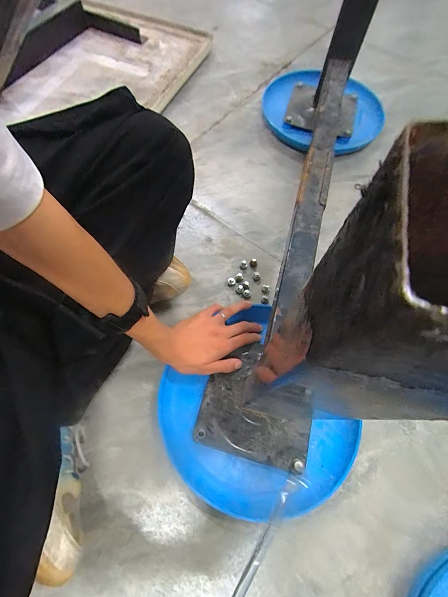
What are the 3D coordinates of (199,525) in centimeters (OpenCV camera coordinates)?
(-3.3, 30.7, 37.6)

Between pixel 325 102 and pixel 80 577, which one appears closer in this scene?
pixel 80 577

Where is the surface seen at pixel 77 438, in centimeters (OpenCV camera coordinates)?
(-20.1, 19.2, 38.1)

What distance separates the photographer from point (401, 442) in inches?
16.76

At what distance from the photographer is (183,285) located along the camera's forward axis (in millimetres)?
444

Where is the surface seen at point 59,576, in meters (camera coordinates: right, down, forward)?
(-0.177, 0.300, 0.300)

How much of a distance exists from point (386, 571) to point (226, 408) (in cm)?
29.0

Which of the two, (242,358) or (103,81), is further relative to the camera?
(103,81)

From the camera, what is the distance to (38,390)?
13.61 inches

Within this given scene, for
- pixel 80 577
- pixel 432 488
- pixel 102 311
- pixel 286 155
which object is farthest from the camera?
pixel 286 155

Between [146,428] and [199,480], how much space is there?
0.11 meters

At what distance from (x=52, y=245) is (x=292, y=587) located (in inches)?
19.43

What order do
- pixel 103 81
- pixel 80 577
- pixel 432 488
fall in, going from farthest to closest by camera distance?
1. pixel 103 81
2. pixel 432 488
3. pixel 80 577

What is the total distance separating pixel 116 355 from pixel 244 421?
217 millimetres

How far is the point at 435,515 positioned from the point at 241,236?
534 millimetres

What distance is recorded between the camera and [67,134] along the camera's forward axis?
13.56 inches

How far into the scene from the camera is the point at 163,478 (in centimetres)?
39.7

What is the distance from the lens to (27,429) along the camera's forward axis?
0.32m

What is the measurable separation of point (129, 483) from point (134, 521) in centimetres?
4.5

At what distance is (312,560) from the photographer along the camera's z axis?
367 millimetres

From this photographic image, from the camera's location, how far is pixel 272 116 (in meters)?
0.81

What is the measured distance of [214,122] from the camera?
72.5 centimetres
